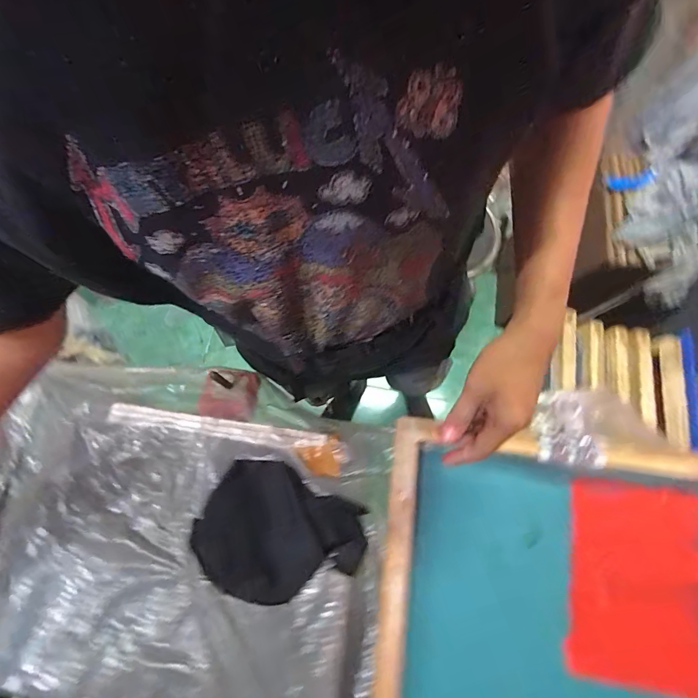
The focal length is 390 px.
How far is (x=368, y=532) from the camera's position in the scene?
53.3 centimetres

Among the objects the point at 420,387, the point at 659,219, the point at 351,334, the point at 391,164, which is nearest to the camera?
the point at 391,164

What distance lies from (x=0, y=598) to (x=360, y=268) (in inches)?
25.92

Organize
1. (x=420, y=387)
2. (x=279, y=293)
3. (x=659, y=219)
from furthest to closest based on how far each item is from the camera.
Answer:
(x=659, y=219) > (x=420, y=387) > (x=279, y=293)

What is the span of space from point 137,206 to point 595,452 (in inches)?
22.52

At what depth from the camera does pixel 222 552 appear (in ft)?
1.706

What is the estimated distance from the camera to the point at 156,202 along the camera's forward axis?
20.9cm

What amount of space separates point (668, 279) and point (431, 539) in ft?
3.385

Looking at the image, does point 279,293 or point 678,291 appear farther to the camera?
point 678,291

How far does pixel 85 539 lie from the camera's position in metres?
0.535

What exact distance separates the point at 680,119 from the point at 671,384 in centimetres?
79.2

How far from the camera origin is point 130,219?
0.723ft

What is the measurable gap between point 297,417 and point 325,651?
30.0cm

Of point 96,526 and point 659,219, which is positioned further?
point 659,219

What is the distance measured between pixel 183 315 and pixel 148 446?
109.4 centimetres

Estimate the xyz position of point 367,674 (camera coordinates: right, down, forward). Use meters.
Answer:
(0.022, 0.385, 0.465)

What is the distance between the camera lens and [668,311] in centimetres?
108.7

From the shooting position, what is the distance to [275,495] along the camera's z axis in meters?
0.544

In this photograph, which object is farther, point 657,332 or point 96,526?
point 657,332

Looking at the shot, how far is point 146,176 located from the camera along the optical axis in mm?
196

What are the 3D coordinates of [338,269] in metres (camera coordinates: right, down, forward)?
(-0.007, -0.055, 0.271)

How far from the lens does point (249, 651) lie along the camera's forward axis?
48.6 cm

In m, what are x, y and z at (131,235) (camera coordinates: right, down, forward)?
(-0.130, -0.068, 0.235)
